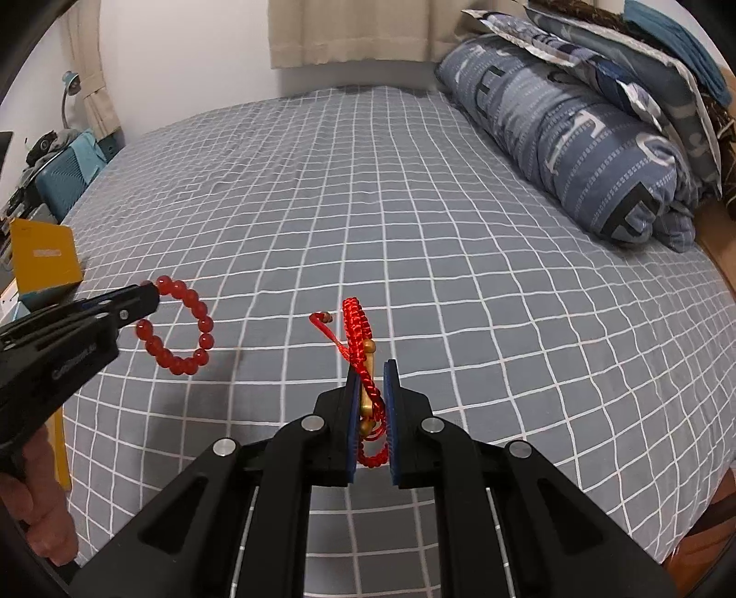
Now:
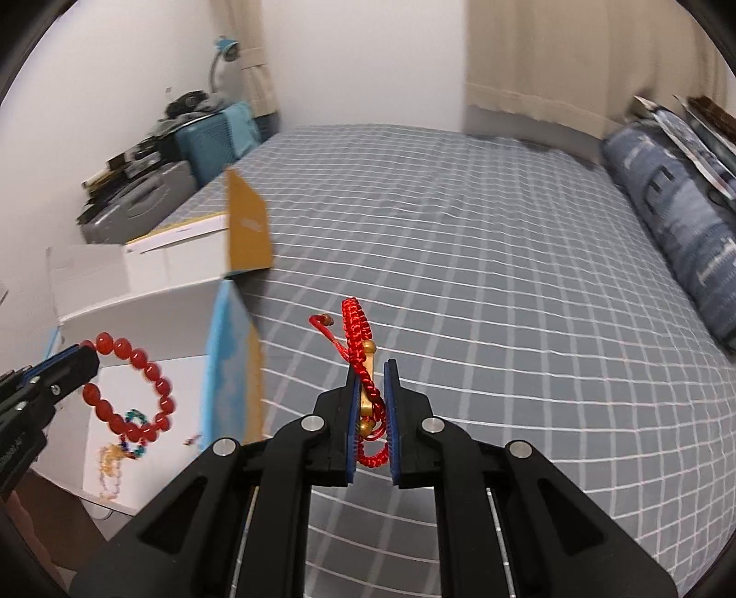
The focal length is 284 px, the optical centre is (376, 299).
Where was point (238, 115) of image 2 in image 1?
[83, 144]
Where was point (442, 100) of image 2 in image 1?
[256, 72]
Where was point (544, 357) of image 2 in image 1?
[252, 299]
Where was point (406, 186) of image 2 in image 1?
[201, 167]
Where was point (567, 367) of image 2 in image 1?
[280, 305]
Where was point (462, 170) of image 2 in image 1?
[263, 134]
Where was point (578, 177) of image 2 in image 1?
[400, 105]
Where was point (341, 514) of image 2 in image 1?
[92, 470]
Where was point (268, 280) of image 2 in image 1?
[76, 292]
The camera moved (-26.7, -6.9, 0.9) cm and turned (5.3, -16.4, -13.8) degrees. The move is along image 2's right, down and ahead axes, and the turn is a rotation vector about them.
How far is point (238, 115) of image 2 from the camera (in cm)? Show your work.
In image 1: (83, 144)
Lens distortion: too large to triangulate
Estimated depth ~ 89.1 cm
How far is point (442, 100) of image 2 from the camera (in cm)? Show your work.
In image 1: (256, 72)
Lens distortion: too large to triangulate
Estimated depth ~ 87.3 cm
